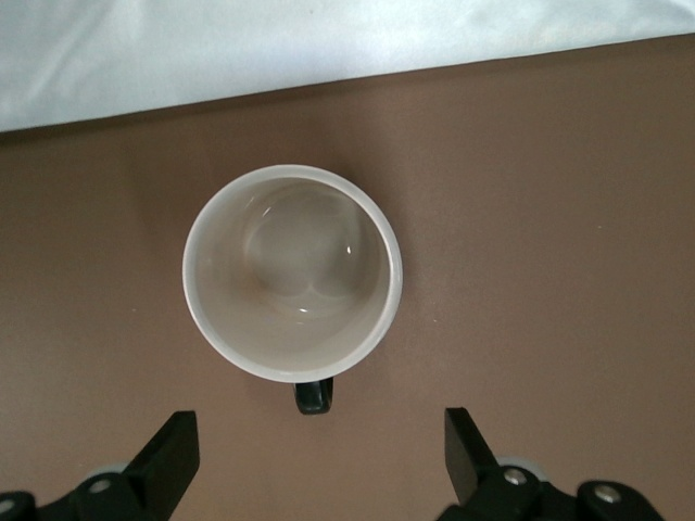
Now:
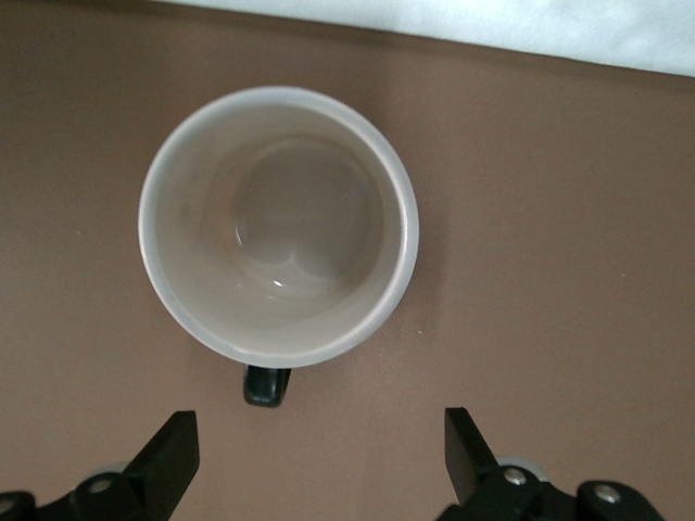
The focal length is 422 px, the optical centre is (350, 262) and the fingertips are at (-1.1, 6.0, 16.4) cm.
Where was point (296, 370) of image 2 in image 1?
[337, 377]
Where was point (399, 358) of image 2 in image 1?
[423, 347]
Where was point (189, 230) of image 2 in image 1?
[223, 288]
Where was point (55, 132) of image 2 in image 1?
[97, 236]
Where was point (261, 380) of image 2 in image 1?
[308, 393]
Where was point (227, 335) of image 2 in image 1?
[272, 364]
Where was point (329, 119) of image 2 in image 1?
[307, 178]
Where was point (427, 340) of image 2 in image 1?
[442, 326]
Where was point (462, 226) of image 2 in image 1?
[446, 222]
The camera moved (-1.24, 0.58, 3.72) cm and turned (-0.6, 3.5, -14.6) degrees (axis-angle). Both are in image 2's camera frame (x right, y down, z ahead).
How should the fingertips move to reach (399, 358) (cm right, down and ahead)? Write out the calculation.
Match in image 1: (423, 347)
Lens distortion: small
Corrected for the turn = (423, 347) rotated by (0.6, -3.5, 14.6) degrees = (374, 354)
Shift in x = 374 − 399 = -25 px
Pixels from centre = 374 − 350 = 24 px
Depth = (focal length × move right − pixels from centre × move ahead) ÷ shift = (422 × (-1.24) − 24 × 3.72) ÷ (-25) = (-523.28 − 89.28) ÷ (-25) = -612.56 ÷ (-25) = 24.5 cm
Right of the camera = (x − centre x) × depth ÷ focal length = (399 − 350) × 24.5 ÷ 422 = 2.8 cm
Down from the camera = (y − centre y) × depth ÷ focal length = (358 − 262) × 24.5 ÷ 422 = 5.6 cm
Offset = (right, down, depth) − fingertips = (2.8, 5.6, 24.5) − (-1.1, 6.0, 16.4) = (3.9, -0.4, 8.1) cm
If I closed now, would that point be between the fingertips? no
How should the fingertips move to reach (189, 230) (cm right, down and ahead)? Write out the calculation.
Match in image 1: (223, 288)
Lens distortion: small
Corrected for the turn = (223, 288) rotated by (0.6, -3.5, 14.6) degrees = (193, 247)
Shift in y = 247 − 230 = 17 px
Pixels from centre = 247 − 262 = -15 px
Depth = (focal length × move down − pixels from centre × move ahead) ÷ shift = (422 × 0.58 − (-15) × 3.72) ÷ 17 = (244.76 − (-55.8)) ÷ 17 = 300.56 ÷ 17 = 17.7 cm
Right of the camera = (x − centre x) × depth ÷ focal length = (189 − 350) × 17.7 ÷ 422 = -6.8 cm
Down from the camera = (y − centre y) × depth ÷ focal length = (230 − 262) × 17.7 ÷ 422 = -1.3 cm
Offset = (right, down, depth) − fingertips = (-6.8, -1.3, 17.7) − (-1.1, 6.0, 16.4) = (-5.7, -7.3, 1.3) cm
If I closed now, would that point be between the fingertips? no
